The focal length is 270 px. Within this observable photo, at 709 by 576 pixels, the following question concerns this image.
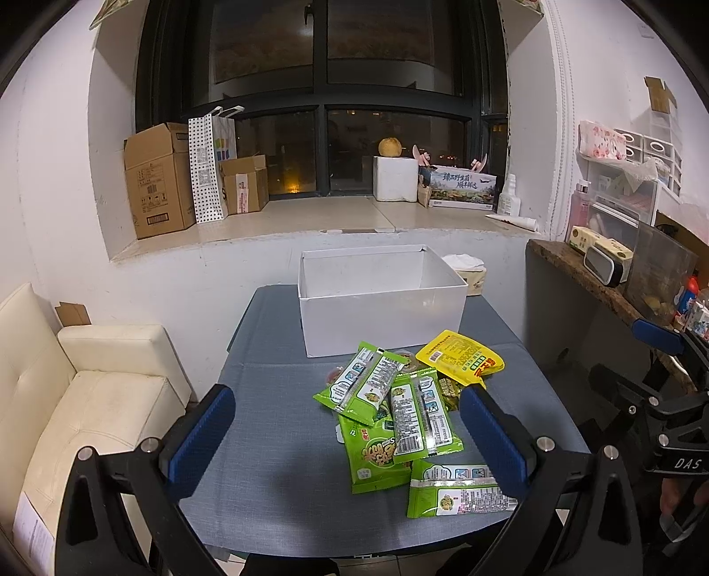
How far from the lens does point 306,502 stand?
25.3 centimetres

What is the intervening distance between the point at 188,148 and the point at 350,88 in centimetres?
69.0

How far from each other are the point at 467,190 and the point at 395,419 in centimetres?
95.5

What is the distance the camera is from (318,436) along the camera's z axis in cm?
33.4

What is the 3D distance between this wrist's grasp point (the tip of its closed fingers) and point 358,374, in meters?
0.231

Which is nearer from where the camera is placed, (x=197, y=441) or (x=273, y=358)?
(x=197, y=441)

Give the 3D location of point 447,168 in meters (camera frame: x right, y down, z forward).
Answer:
(0.400, -0.569, 0.962)

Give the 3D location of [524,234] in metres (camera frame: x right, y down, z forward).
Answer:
(0.577, -0.241, 0.743)

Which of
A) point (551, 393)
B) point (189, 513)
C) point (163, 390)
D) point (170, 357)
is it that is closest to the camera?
point (189, 513)

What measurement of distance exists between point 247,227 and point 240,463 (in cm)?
65.5

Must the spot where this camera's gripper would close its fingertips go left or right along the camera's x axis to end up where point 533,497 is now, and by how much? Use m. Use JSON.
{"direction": "right", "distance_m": 0.046}

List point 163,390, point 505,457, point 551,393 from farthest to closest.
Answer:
1. point 163,390
2. point 551,393
3. point 505,457

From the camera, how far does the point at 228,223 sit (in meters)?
0.799

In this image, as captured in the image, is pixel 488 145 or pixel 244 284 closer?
pixel 244 284

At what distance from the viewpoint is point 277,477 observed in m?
0.278

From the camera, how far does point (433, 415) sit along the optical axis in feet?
0.977

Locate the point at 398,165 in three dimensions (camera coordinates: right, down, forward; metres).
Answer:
(0.187, -0.539, 0.931)

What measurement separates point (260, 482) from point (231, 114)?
114.8 centimetres

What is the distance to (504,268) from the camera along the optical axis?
78.4 centimetres

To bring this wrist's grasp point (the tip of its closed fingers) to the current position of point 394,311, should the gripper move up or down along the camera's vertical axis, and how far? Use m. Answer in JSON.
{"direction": "up", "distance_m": 0.027}

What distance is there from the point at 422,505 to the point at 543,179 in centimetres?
98.3

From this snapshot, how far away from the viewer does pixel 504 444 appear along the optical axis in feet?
0.223

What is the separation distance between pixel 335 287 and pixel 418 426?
1.313 ft

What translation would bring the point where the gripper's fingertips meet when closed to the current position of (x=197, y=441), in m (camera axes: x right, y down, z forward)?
(-0.050, 0.009, -0.059)

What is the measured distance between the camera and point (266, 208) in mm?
975

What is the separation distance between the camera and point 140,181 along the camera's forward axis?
661mm

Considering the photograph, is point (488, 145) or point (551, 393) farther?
point (488, 145)
